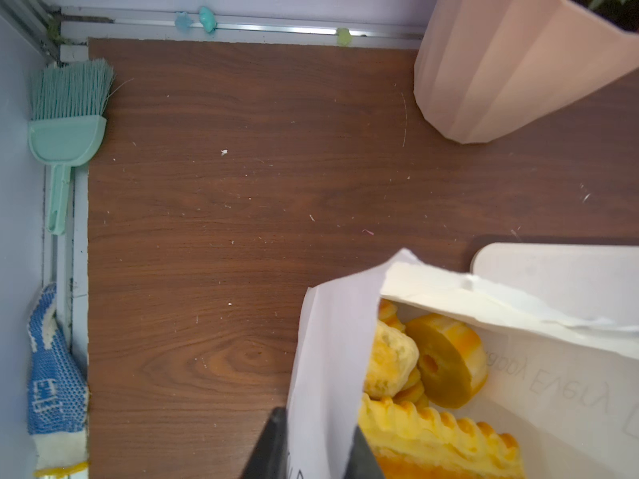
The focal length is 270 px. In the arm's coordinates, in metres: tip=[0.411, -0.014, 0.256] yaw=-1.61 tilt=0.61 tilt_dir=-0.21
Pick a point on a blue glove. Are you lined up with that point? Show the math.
Blue glove: pixel (52, 373)
Going straight down, the gripper lands at: (283, 324)
Offset right in the image ~ -0.263 m
Offset up in the image ~ -0.048 m
Image right, in the arm's axes = (cos(yaw), sin(yaw)) = (cos(-1.61), sin(-1.61)) = (-0.039, -0.999)
Image up, in the arm's axes = (-sin(yaw), cos(yaw)) = (0.999, -0.039)
Move = offset right * image right + offset up * image up = -0.263 * (-0.039, -0.999) + (-0.048) * (0.999, -0.039) = (-0.038, 0.265) m
Target = tip + move = (0.411, -0.014) + (-0.038, 0.265) = (0.373, 0.251) m
Length of the move = sqrt((-0.038)**2 + 0.265**2) = 0.268 m
Lined up (within 0.02 m)? 0.268 >= 0.02, so no
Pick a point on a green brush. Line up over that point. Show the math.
Green brush: pixel (66, 124)
Going straight down, the gripper lands at: (283, 324)
Offset right in the image ~ -0.270 m
Offset up in the image ~ 0.231 m
Image right, in the arm's axes = (cos(yaw), sin(yaw)) = (cos(-1.61), sin(-1.61)) = (-0.039, -0.999)
Image up, in the arm's axes = (-sin(yaw), cos(yaw)) = (0.999, -0.039)
Move = offset right * image right + offset up * image up = -0.270 * (-0.039, -0.999) + 0.231 * (0.999, -0.039) = (0.241, 0.261) m
Target = tip + move = (0.411, -0.014) + (0.241, 0.261) = (0.652, 0.247) m
Length of the move = sqrt(0.241**2 + 0.261**2) = 0.355 m
Lined up before the move (within 0.02 m)? 0.355 >= 0.02, so no
